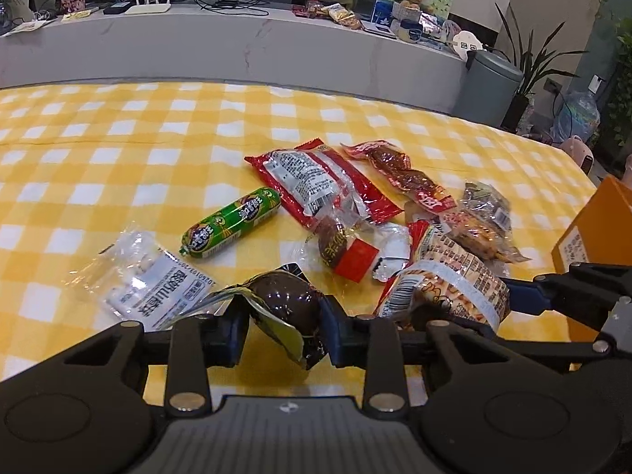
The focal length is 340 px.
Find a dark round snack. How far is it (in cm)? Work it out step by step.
Position in the image: (331, 231)
Edges: (317, 244), (346, 239)
Span in the image = sqrt((346 - 317)^2 + (244 - 239)^2) = 29 px
True span: about 2.1 cm
Distance = focal length * true span / span in the image = 340 * 2.1 / 29 = 24.6 cm
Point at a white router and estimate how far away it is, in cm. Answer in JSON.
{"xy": [139, 9], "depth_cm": 117.1}
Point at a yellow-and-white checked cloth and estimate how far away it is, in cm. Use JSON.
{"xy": [35, 178], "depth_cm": 26.4}
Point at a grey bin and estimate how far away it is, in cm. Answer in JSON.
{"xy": [492, 81], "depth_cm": 117.2}
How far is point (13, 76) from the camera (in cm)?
119.4
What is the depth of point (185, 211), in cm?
26.3
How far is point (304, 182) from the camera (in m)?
0.274
